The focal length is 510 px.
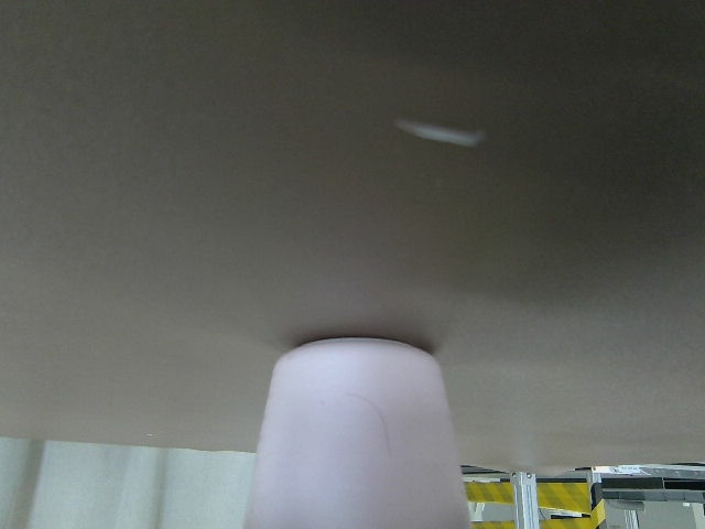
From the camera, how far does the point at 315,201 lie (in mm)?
89

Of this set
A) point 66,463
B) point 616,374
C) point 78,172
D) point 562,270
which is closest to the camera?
point 78,172

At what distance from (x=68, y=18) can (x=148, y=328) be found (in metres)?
0.129

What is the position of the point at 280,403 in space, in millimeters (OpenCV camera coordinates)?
(-23, 43, 160)

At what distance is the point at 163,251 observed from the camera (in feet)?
0.367

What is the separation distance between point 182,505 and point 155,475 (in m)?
0.098

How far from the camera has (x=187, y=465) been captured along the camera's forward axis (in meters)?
1.287

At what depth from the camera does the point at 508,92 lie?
0.063 metres

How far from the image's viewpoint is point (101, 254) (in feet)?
0.376

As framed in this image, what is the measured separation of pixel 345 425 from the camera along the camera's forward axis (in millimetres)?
142

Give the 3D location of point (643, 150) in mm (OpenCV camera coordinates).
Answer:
(41, -17, 72)

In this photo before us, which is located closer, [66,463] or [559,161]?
[559,161]

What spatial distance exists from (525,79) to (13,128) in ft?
0.234

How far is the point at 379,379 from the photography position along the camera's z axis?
0.152 metres

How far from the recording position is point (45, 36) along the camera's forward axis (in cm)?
5.8

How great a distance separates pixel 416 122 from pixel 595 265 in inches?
2.42

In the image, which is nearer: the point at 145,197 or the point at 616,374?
the point at 145,197

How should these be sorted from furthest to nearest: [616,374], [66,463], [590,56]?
1. [66,463]
2. [616,374]
3. [590,56]

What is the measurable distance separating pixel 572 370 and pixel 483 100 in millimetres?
162

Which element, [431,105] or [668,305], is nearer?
[431,105]

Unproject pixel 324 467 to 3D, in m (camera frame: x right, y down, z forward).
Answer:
(-0.008, 0.053, 0.136)

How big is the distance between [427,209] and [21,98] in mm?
63

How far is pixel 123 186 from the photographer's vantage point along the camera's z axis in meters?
0.088
